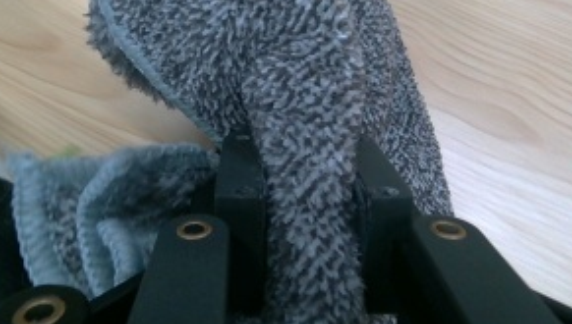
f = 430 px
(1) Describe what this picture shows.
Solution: A black robotic gripper is holding a fuzzy grey cloth with light blue stitched edges above a pale wooden surface.
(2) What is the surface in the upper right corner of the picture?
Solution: It is a light-coloured surface with a wood grain.
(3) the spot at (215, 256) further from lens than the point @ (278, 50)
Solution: Nope.
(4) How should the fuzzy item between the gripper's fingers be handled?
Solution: Keep it pinched firmly between the fingers and lift it slowly, since it is soft and can fold or slip.
